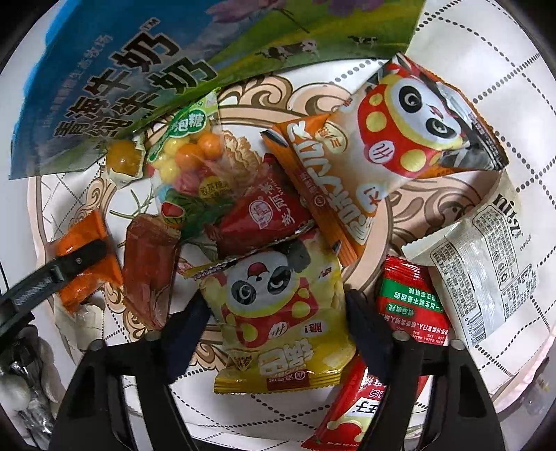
The candy bag at pixel (188, 163) lies at a distance from the dark red packet at pixel (149, 264) of about 71 mm.
The jelly cup at pixel (123, 160) lies at a distance from the red sachet at pixel (264, 215) of about 127 mm.
The red-green packet at pixel (410, 309) lies at a distance from the surface at (172, 190) of about 143 mm.
The surface at (268, 86) lies at a distance from the yellow panda snack bag at pixel (278, 312) of about 128 mm.
The surface at (409, 220) lies at a distance from the surface at (460, 252) of about 32 mm.
The surface at (434, 198) lies at a distance from the surface at (172, 97) of about 168 mm.
Of the surface at (460, 252) and the candy bag at pixel (188, 163), the more distant from the viewpoint is the candy bag at pixel (188, 163).
